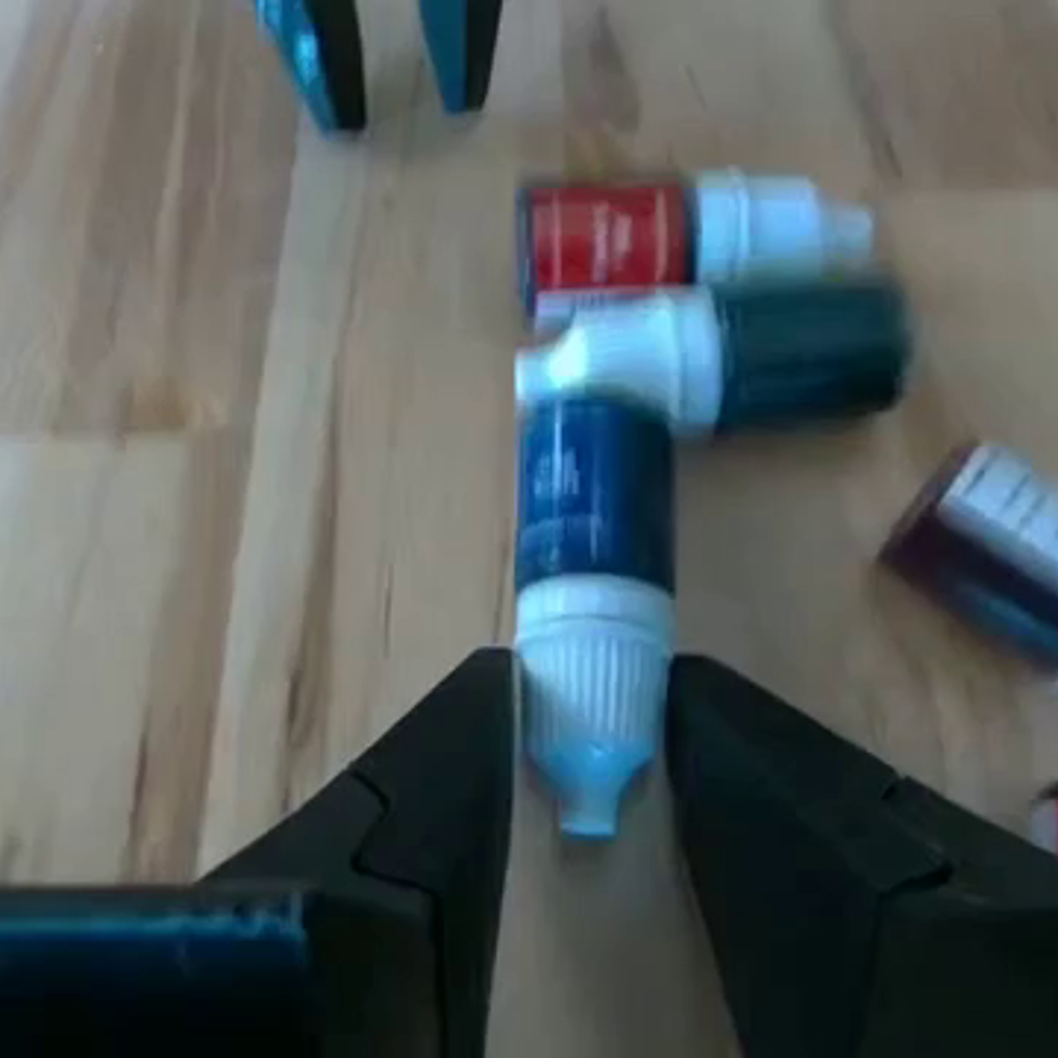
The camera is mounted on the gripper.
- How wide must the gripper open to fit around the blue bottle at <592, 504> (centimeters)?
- 1.7 centimeters
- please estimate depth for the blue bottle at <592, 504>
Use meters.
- 0.109 meters
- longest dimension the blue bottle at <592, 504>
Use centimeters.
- 5.1 centimeters
